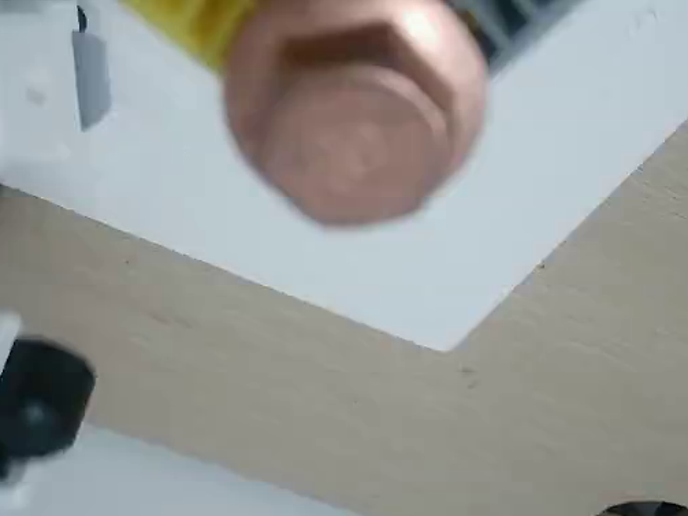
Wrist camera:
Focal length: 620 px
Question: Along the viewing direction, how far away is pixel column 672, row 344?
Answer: That's 21.8 centimetres.

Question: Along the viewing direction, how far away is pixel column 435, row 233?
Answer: That's 19.7 centimetres.

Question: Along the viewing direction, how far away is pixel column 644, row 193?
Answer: That's 18.1 centimetres.

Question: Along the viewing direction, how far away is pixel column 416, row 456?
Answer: That's 27.7 centimetres.

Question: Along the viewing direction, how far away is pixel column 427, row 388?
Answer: That's 24.9 centimetres.

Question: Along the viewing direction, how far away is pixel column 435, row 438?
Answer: That's 26.8 centimetres.

